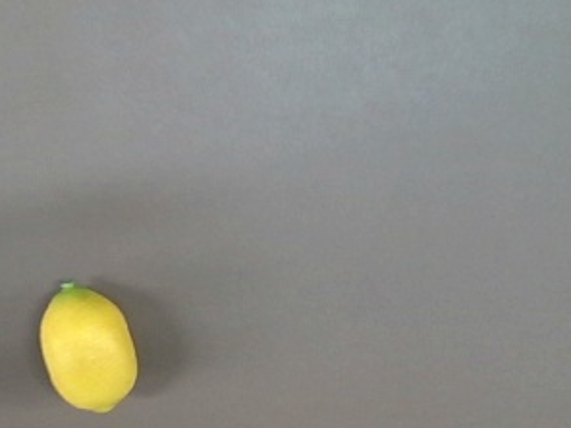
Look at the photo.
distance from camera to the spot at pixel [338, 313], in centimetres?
The camera is 54.1 centimetres from the spot at pixel [338, 313].

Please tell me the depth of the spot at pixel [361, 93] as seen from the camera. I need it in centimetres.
Depth: 52.4 centimetres.

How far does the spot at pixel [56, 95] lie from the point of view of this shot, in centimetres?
About 50.4 centimetres from the camera.

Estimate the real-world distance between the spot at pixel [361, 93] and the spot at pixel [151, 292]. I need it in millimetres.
I'd say 198 millimetres.

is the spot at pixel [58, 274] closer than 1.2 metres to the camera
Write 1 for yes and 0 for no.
1

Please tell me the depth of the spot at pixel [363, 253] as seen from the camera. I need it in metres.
I'd estimate 0.538 metres.

